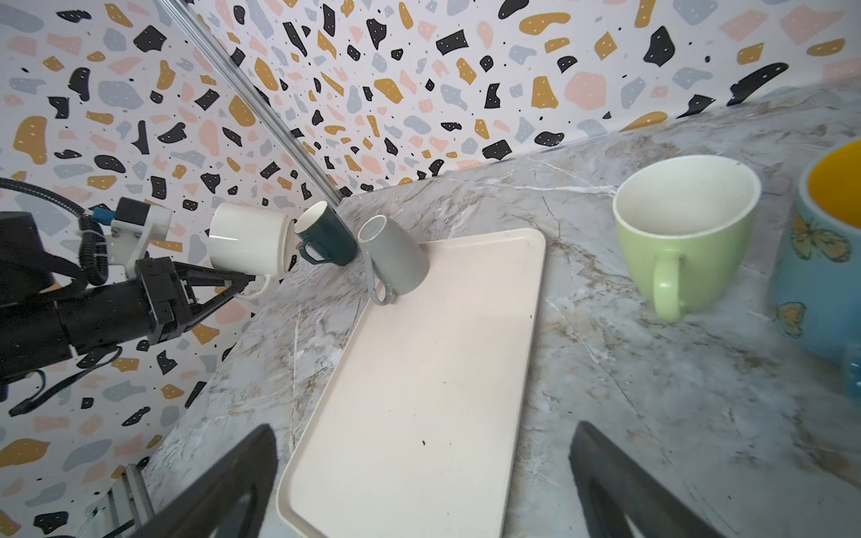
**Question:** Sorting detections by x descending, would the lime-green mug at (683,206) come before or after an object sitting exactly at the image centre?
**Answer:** before

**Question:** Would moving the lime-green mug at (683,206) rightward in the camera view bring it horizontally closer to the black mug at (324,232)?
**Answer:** no

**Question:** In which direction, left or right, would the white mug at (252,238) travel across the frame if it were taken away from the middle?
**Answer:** left

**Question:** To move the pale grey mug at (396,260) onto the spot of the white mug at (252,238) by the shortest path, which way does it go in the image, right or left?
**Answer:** left

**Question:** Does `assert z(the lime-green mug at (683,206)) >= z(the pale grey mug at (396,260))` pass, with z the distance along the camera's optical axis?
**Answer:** no

